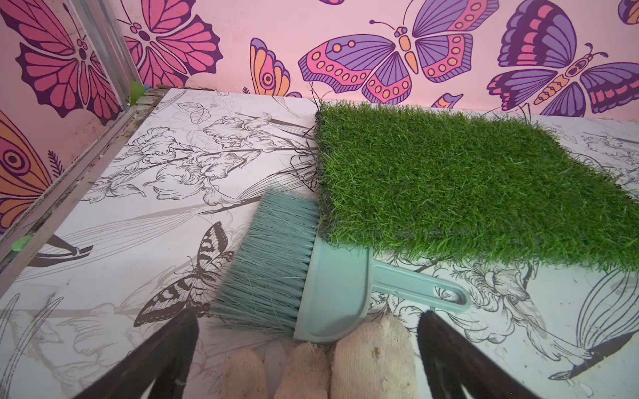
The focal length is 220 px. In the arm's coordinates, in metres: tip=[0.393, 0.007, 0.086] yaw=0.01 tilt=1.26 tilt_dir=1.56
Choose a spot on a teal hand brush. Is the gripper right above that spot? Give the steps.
Teal hand brush: at (298, 286)
Going straight down, the gripper lands at: (300, 360)
Offset right in the image ≈ -0.004 m
Offset up in the image ≈ 0.046 m
Image right, in the arm's axes = (cos(yaw), sin(yaw)) = (cos(0.01), sin(0.01)) = (1.000, 0.010)
Image up, in the arm's axes = (-sin(yaw), cos(yaw)) = (-0.010, 1.000)
Move = offset right × image right + offset up × image up = -0.004 × (1.000, 0.010) + 0.046 × (-0.010, 1.000) = (-0.004, 0.046) m
New position = tip + move = (0.393, 0.007) + (-0.004, 0.046) = (0.389, 0.053) m
Length of the move = √((-0.004)² + 0.046²) = 0.046 m
Lined up (within 0.02 m)? 0.046 ≥ 0.02, so no
